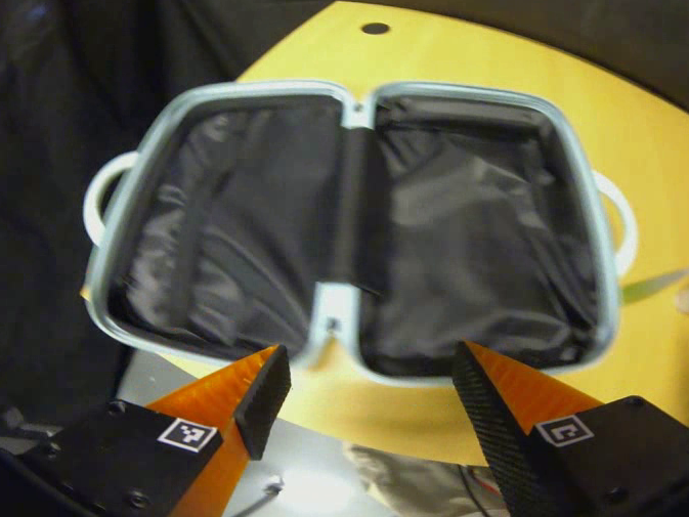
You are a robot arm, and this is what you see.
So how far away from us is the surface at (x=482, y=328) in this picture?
Roughly 268mm from the viewpoint.
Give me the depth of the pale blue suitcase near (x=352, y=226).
Roughly 243mm.
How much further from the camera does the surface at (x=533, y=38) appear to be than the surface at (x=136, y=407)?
344mm behind.
